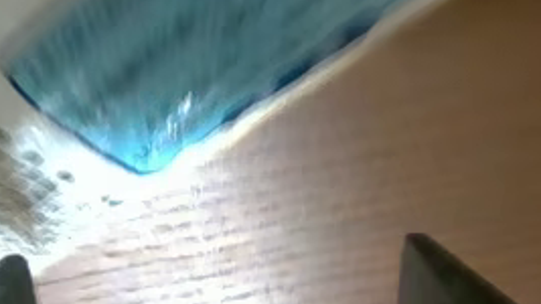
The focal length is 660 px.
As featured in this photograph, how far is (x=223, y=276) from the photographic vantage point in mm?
149

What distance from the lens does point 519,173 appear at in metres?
0.146

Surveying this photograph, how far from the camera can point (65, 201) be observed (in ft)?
0.437

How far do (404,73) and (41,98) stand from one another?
7.0 cm

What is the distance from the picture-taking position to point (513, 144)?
14.3 centimetres

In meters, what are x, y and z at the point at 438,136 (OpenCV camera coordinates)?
(0.034, -0.004, 0.139)

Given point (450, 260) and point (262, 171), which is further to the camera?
point (262, 171)

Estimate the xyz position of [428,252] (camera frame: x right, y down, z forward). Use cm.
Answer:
(2.0, 1.3, 9.1)

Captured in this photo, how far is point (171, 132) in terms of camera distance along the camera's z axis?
12.9 centimetres

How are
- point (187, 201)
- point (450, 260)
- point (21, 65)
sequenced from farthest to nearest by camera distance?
point (187, 201), point (21, 65), point (450, 260)

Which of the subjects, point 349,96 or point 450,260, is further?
point 349,96

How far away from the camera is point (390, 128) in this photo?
0.136 m

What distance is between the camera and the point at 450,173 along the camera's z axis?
5.66 inches

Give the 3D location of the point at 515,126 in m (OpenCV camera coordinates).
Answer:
(0.050, -0.006, 0.141)

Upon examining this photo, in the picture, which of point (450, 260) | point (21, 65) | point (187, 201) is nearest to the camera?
point (450, 260)

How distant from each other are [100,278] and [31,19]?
0.196 feet

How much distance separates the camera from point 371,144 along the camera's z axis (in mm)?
138

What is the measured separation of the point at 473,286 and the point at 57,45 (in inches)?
3.12

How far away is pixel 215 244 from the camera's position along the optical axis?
144 mm

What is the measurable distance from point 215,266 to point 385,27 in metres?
0.063

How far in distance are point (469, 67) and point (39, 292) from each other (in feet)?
0.332

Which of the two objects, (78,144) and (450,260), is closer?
(450,260)
